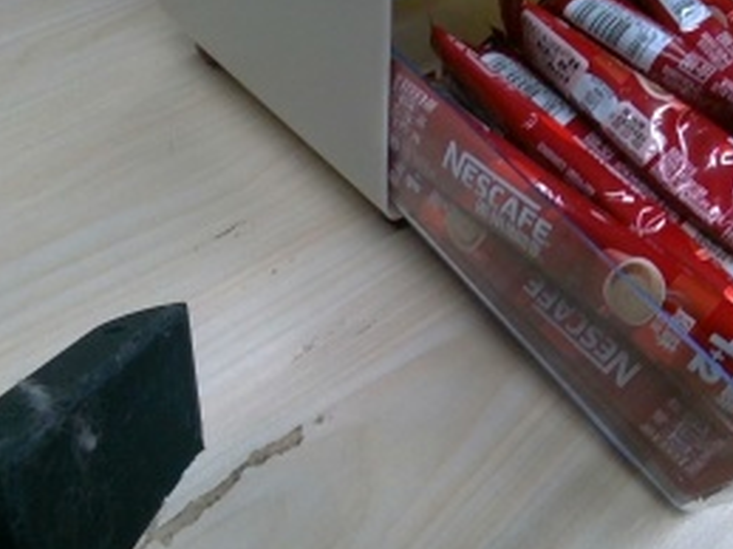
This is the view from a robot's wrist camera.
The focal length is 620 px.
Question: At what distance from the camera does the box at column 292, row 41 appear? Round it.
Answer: 0.20 metres

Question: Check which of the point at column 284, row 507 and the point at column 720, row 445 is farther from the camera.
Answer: The point at column 284, row 507

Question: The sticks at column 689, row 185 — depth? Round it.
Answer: 0.15 metres

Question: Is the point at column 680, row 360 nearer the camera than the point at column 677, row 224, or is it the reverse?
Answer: The point at column 680, row 360

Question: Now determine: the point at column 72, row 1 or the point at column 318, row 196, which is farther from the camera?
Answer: The point at column 72, row 1

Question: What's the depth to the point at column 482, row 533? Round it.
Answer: 0.17 metres

